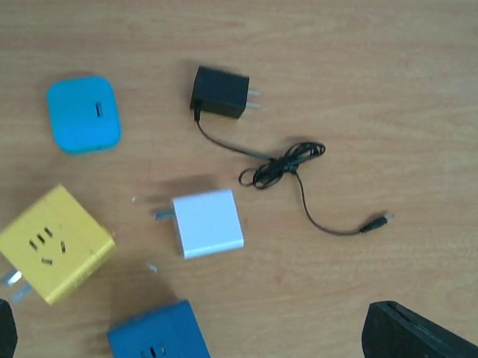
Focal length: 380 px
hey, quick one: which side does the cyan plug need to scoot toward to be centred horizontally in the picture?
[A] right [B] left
A
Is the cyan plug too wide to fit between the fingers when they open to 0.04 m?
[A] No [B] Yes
B
